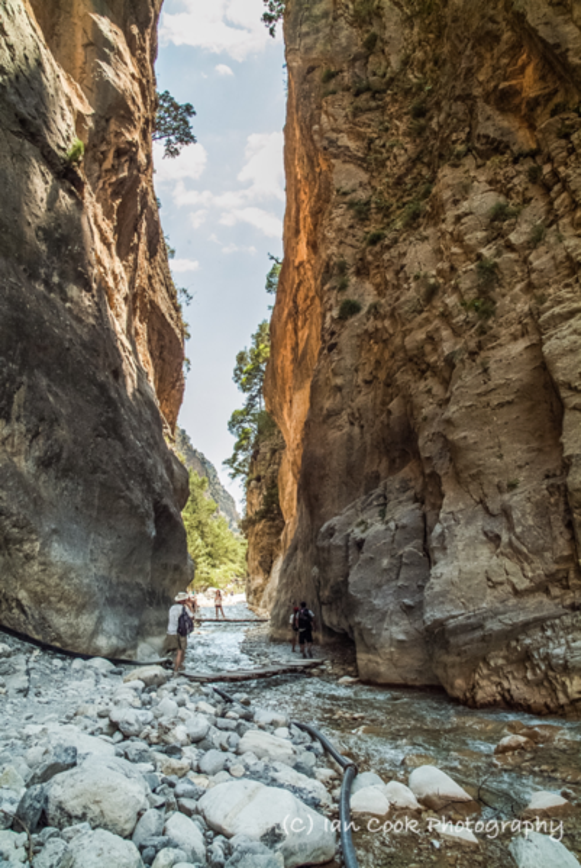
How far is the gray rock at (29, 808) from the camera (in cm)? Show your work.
Opposite edges: (39, 783), (25, 831)
Physical span ≈ 27.8 cm
Apparent span = √((39 − 25)² + (831 − 783)²) = 50 px
Focal length ≈ 480 px
Depth = focal length × physical span ÷ apparent span = 480 × 27.8 ÷ 50 = 266.9 cm
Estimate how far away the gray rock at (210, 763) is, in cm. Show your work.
Opposite edges: (198, 762), (225, 762)
Physical span ≈ 23.5 cm
Apparent span = 225 − 198 = 27 px
Depth = focal length × physical span ÷ apparent span = 480 × 23.5 ÷ 27 = 417.8 cm
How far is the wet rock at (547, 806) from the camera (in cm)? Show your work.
Opposite edges: (523, 811), (574, 808)
Physical span ≈ 37.9 cm
Apparent span = √((574 − 523)² + (811 − 808)²) = 51 px
Depth = focal length × physical span ÷ apparent span = 480 × 37.9 ÷ 51 = 356.7 cm
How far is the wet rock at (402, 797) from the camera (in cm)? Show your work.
Opposite edges: (385, 784), (421, 808)
Physical span ≈ 33.4 cm
Apparent span = √((421 − 385)² + (808 − 784)²) = 43 px
Depth = focal length × physical span ÷ apparent span = 480 × 33.4 ÷ 43 = 372.8 cm
